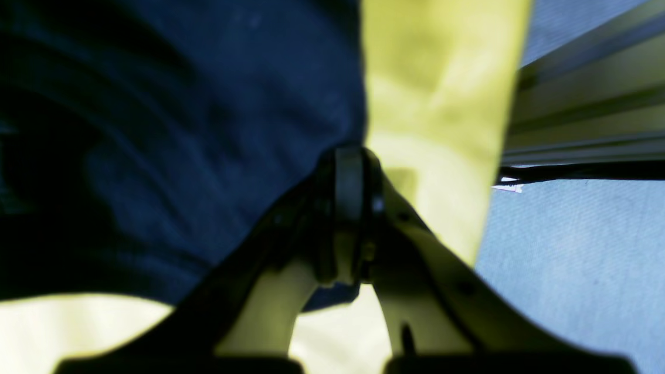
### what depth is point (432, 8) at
Roughly 6.7 inches

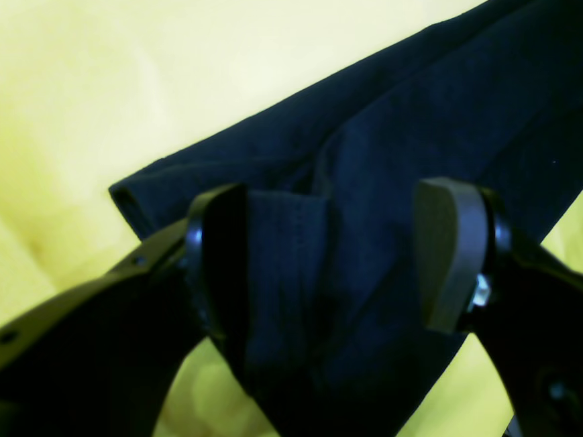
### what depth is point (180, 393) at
Roughly 5.8 inches

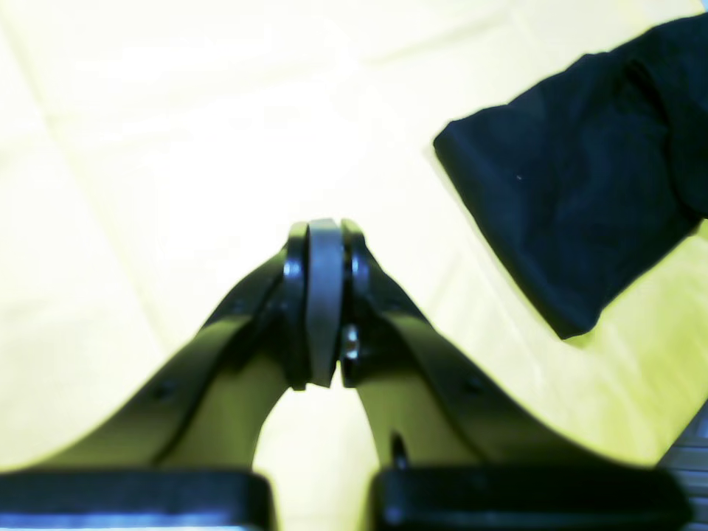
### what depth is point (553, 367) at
Roughly 12.1 inches

